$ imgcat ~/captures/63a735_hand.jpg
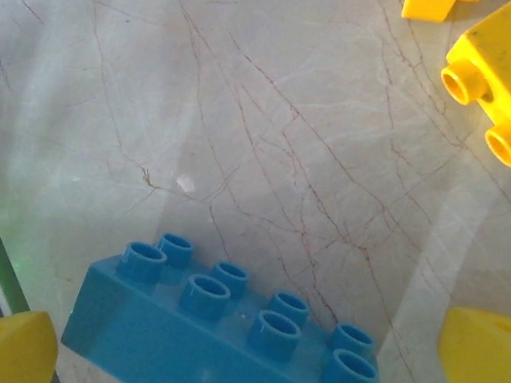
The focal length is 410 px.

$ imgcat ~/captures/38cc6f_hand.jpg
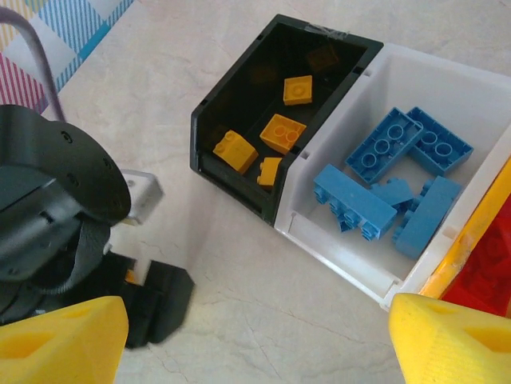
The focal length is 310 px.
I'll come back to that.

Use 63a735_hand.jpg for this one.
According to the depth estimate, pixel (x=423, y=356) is ninety-eight millimetres from the camera.
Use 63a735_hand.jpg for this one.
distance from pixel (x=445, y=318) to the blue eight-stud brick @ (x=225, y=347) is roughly fifty-two millimetres
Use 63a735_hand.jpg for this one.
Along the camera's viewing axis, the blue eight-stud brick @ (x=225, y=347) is seventy-seven millimetres out.
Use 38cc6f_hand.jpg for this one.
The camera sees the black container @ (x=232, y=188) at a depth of three hundred ten millimetres.
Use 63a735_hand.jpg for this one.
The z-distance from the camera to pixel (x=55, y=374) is one hundred twenty-two millimetres.
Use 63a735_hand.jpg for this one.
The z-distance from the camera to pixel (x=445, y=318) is ninety-five millimetres.
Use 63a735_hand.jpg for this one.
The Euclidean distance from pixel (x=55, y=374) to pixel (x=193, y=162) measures seventy-nine millimetres.
